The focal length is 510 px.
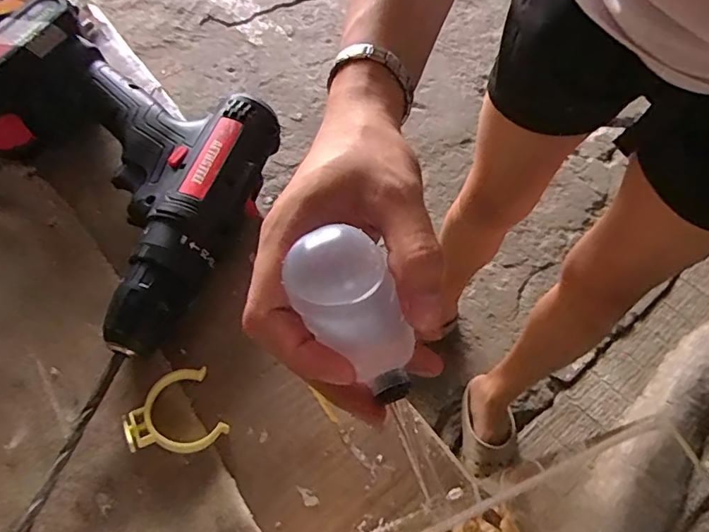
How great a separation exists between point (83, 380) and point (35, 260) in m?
0.094

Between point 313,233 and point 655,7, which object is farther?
point 655,7

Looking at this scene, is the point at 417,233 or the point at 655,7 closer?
the point at 417,233

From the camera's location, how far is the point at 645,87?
524 millimetres

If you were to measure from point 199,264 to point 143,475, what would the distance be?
4.54 inches

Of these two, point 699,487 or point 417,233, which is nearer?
point 417,233

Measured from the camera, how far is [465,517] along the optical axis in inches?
10.41

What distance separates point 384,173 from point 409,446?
15.3 centimetres

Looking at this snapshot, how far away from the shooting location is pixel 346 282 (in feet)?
0.641

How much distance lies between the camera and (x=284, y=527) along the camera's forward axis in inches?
10.20

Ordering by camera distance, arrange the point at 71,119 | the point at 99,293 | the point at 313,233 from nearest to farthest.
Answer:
the point at 313,233, the point at 99,293, the point at 71,119

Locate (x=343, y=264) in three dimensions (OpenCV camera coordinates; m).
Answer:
(-0.005, -0.001, 0.197)

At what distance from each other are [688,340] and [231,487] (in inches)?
47.12

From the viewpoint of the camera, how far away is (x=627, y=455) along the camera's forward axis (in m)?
1.006

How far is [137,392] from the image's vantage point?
0.281 m

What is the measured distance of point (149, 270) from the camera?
0.276 meters

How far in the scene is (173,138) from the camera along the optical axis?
320 mm

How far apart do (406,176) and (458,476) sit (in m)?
0.164

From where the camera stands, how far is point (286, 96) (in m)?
1.440

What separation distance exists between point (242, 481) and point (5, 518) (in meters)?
0.117

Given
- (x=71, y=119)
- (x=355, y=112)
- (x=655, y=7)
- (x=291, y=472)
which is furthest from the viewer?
(x=655, y=7)

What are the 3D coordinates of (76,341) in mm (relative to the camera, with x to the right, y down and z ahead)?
(-167, 45, 298)

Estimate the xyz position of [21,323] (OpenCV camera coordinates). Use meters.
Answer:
(-0.202, 0.035, 0.300)
